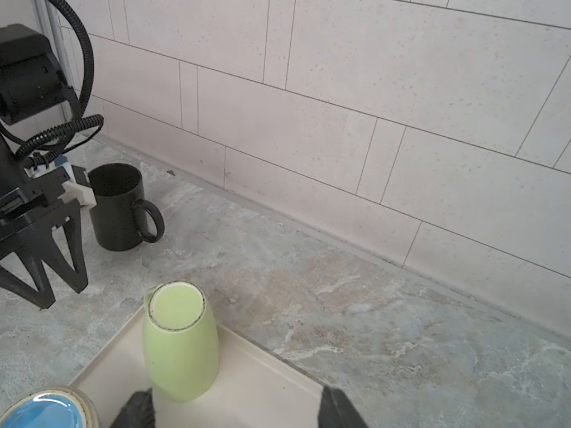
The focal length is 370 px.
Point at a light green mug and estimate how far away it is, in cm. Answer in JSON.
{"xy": [178, 317], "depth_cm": 37.8}
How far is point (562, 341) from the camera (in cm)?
49.0
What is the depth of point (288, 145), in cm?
59.2
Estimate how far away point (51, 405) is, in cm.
29.2
